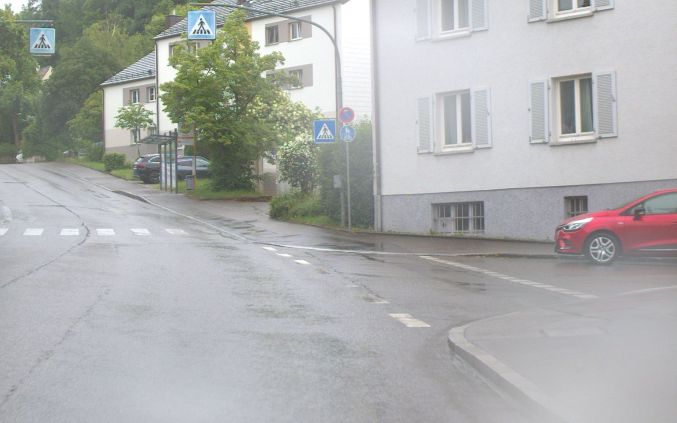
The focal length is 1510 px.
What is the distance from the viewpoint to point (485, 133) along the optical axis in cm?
3595

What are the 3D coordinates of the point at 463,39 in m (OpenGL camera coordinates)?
(3.01, 4.13, -36.62)

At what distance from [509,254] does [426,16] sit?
925cm

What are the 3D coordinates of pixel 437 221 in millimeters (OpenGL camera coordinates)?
(2425, -238, -37340)

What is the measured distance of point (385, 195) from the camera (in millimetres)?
38980

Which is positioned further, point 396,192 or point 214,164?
point 214,164

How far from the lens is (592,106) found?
1330 inches

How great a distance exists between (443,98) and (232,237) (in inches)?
279

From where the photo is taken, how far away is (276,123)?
66.6 meters

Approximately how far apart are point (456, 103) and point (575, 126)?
3795 mm

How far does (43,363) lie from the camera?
12163 mm

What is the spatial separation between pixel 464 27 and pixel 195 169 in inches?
1600

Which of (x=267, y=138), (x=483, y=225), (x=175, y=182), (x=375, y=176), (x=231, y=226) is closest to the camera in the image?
(x=483, y=225)

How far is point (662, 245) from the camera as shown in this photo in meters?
27.5

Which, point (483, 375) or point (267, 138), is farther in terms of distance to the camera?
point (267, 138)

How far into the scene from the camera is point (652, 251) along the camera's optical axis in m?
27.6

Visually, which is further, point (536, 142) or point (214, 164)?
point (214, 164)

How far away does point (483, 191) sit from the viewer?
36109 mm

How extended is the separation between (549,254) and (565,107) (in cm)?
532

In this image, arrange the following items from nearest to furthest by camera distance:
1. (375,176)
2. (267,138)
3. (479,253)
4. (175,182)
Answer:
(479,253)
(375,176)
(267,138)
(175,182)

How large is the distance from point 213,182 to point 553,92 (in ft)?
134

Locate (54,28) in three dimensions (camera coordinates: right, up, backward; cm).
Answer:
(-850, 546, -4509)

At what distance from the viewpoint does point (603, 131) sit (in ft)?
110
